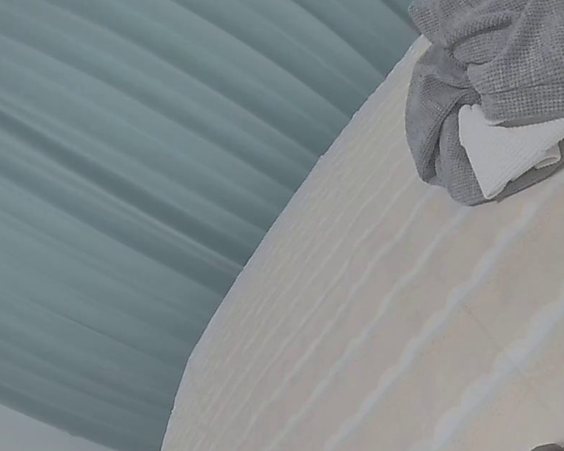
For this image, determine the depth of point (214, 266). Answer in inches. 66.7 in
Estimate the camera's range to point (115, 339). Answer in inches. 72.8 in
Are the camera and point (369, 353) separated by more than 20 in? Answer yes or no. No
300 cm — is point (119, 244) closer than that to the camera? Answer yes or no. Yes
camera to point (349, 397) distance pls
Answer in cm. 29.3 cm
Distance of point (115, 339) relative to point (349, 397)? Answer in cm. 184.8 cm
